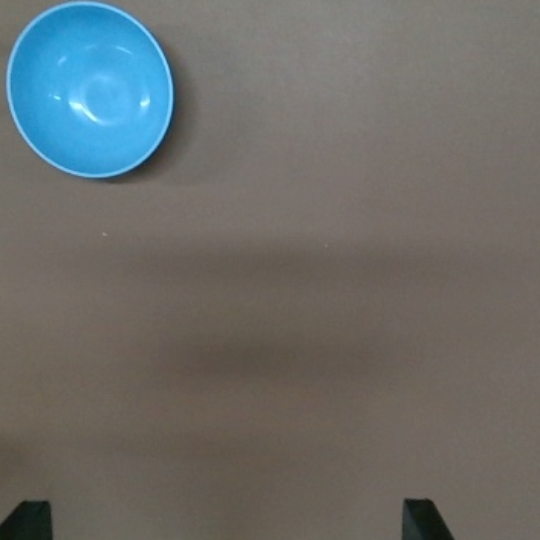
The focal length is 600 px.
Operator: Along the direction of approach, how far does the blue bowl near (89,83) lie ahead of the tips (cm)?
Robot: It's 35.8 cm.
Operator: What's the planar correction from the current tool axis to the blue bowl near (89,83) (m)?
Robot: You'd move 0.141 m left and 0.206 m up.
